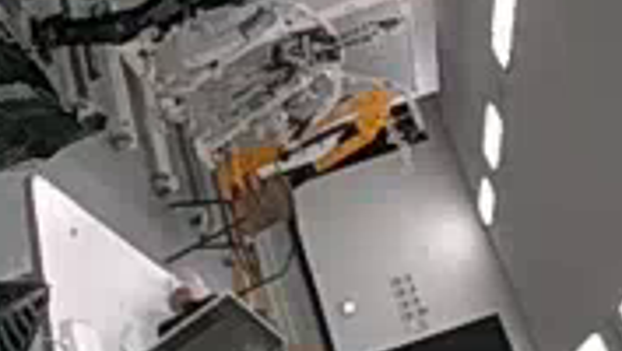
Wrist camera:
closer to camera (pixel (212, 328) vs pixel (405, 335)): pixel (212, 328)
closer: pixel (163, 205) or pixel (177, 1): pixel (177, 1)
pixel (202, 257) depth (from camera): 17 feet
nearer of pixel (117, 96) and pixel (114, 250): pixel (114, 250)
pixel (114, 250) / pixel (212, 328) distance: 1 foot
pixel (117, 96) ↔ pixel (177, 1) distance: 3 feet
